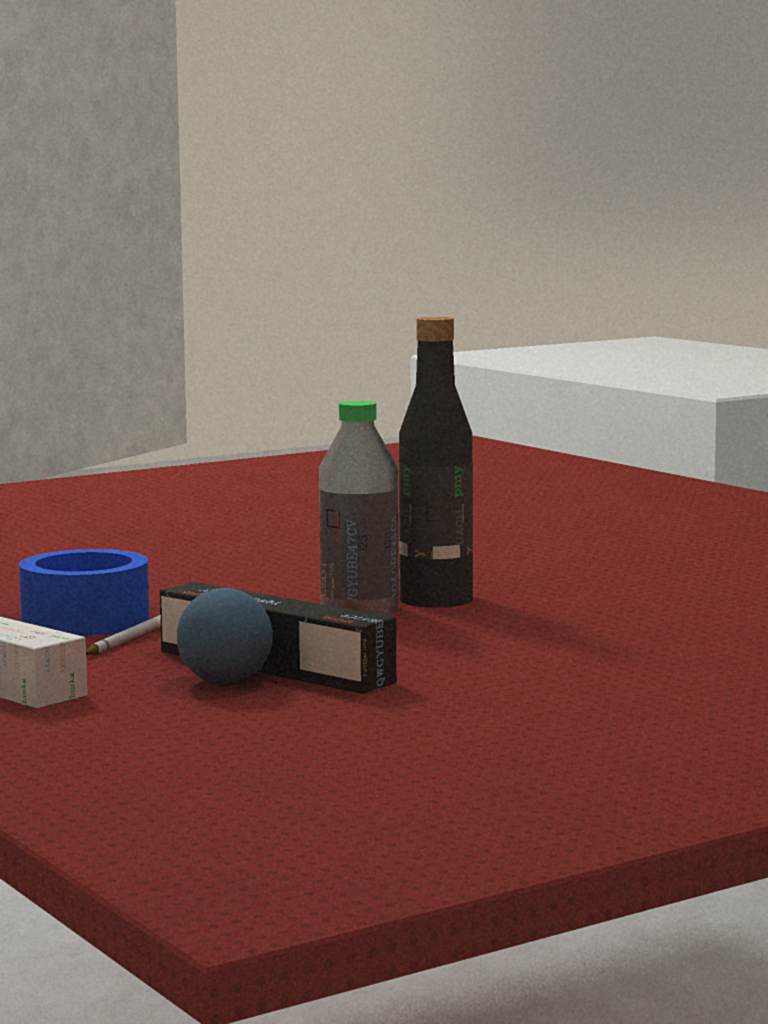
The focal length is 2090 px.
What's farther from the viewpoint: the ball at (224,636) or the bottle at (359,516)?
bottle

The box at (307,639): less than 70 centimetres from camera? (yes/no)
no

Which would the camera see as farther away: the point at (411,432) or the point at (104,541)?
point at (104,541)

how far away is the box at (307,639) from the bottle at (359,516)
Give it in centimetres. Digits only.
20

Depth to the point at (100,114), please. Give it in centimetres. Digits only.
635

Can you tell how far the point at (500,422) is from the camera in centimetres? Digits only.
321

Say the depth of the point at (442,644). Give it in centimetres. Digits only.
156

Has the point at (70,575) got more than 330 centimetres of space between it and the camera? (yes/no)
no

